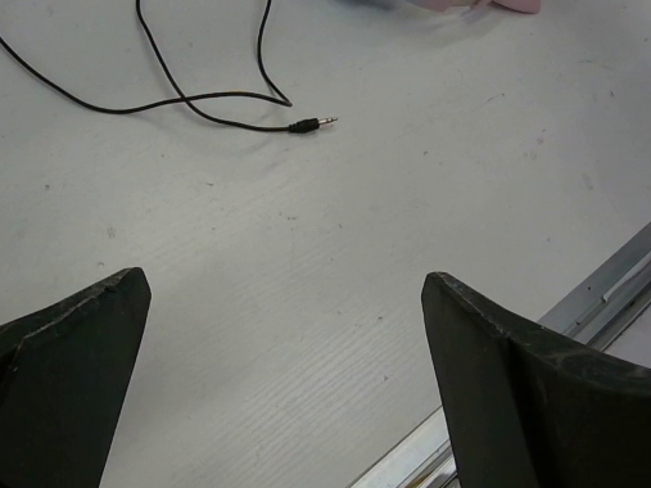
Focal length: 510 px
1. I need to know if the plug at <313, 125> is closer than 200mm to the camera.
No.
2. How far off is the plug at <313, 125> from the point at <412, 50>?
111mm.
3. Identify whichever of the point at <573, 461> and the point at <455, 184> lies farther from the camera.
The point at <455, 184>.
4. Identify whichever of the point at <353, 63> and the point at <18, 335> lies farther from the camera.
The point at <353, 63>.
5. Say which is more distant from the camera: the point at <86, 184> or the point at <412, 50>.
The point at <412, 50>.
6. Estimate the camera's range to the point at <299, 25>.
360mm.
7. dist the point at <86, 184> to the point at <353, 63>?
204mm.
